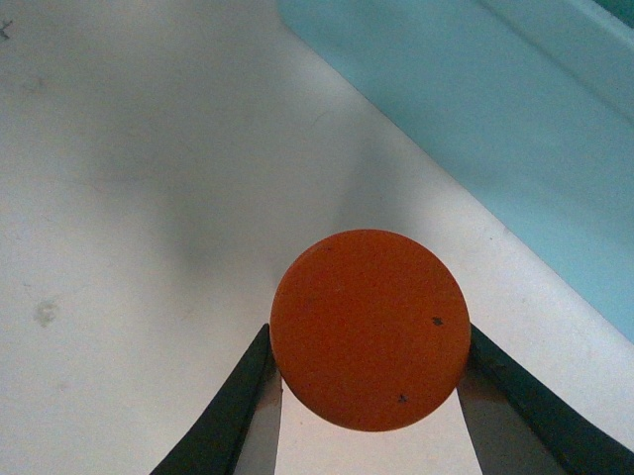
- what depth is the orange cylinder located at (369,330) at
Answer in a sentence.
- The depth is 3.2 in.
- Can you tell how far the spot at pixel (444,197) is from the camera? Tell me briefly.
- 7.5 in or so.
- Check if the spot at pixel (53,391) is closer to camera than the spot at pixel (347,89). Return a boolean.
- true
